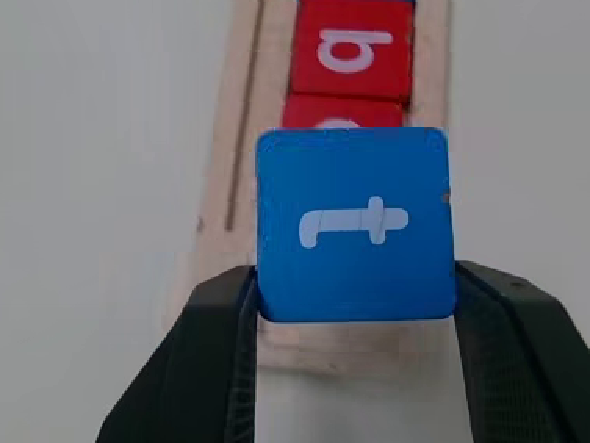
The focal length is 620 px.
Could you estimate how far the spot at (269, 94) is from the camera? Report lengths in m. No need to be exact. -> Approximately 0.18 meters.
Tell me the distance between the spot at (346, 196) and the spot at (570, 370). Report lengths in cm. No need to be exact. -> Approximately 4 centimeters.
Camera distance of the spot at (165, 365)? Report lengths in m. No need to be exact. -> Approximately 0.07 meters.
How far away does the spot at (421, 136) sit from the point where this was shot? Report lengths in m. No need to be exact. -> Approximately 0.10 meters.
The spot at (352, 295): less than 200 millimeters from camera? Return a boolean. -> True
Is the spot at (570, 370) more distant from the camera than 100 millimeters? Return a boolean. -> False
